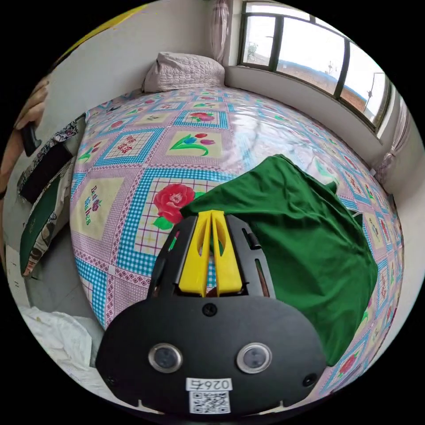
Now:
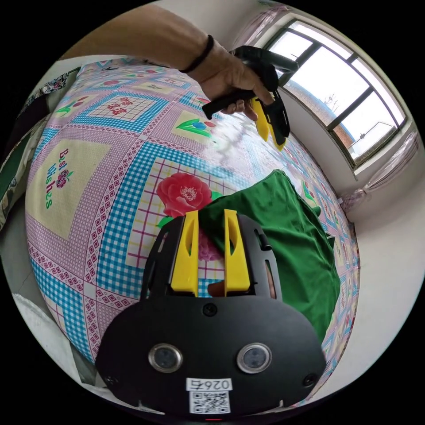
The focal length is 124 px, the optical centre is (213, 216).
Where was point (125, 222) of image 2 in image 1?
[134, 225]
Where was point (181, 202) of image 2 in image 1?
[170, 206]
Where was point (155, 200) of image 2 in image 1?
[153, 207]
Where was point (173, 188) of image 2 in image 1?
[164, 196]
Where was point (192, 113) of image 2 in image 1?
[184, 131]
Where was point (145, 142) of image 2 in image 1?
[146, 168]
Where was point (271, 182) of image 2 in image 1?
[261, 169]
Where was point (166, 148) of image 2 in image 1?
[161, 168]
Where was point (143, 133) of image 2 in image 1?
[145, 162]
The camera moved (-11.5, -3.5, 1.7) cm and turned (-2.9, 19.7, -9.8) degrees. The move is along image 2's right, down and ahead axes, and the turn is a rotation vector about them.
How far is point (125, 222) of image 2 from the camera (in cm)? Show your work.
In image 1: (134, 225)
Lens distortion: too large to triangulate
Depth ≈ 14.5 cm
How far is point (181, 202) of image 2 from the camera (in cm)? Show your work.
In image 1: (170, 206)
Lens distortion: small
With the camera's turn undone = (170, 206) rotated by (2.9, -19.7, 9.8) degrees = (117, 184)
Disparity in x = 117 - 181 = -64 px
Pixels from centre = 117 - 213 = -96 px
Depth = (focal length * move right - pixels from centre * move ahead) / disparity = (124 * (-11.5) - (-96) * 1.7) / (-64) = (-1426 - (-163.2)) / (-64) = -1262.8 / (-64) = 19.7 cm
